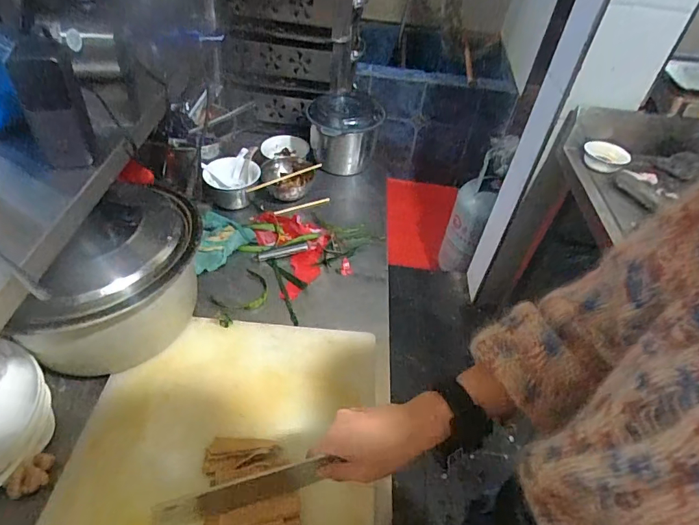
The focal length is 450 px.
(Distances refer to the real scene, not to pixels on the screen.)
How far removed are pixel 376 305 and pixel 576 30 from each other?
3.458 feet

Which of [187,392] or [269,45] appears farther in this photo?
[269,45]

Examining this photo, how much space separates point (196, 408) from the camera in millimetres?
645

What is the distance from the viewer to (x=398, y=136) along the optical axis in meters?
2.357

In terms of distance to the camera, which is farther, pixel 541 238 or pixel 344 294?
pixel 541 238

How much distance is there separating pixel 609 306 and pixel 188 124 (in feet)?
2.786

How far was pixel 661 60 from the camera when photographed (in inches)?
46.69

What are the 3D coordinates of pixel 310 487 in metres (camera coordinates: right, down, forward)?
(-0.048, 0.272, 0.543)

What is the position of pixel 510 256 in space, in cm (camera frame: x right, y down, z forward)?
(55.2, -2.1, 157.6)

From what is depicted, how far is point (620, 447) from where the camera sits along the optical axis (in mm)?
299

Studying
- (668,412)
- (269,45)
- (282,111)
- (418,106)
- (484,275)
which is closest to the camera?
(668,412)

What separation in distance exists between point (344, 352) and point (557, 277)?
3.572 ft

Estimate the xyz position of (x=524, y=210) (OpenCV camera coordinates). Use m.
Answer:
(0.556, -0.164, 1.459)

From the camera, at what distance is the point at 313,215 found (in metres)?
0.971

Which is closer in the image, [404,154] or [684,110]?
[684,110]

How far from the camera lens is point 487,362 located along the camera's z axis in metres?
0.432

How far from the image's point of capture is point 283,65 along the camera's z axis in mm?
1082

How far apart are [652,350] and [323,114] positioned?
2.807 ft

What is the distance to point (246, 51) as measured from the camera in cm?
105.5

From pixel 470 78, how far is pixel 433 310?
1337mm

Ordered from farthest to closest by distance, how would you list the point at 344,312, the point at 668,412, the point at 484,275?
the point at 484,275 → the point at 344,312 → the point at 668,412

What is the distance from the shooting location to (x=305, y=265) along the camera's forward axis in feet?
2.847

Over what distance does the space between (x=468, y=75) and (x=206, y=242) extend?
2.050m
